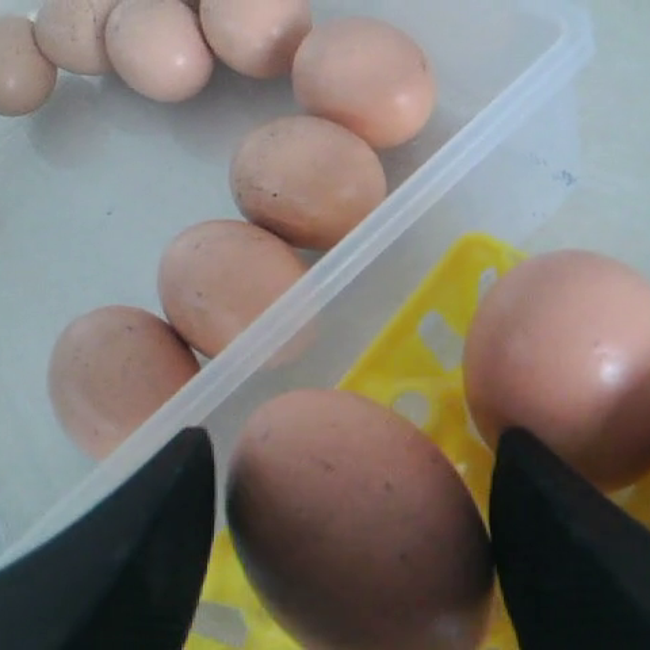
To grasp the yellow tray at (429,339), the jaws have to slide right.
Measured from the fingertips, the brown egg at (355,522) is 2 centimeters away.
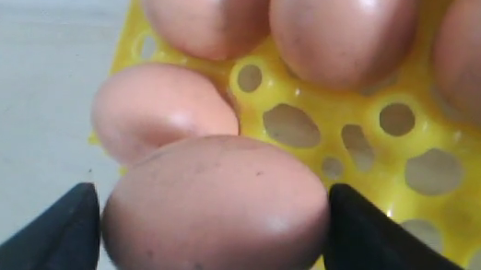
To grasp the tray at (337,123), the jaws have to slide right.
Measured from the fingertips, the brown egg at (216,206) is 3 centimeters away.
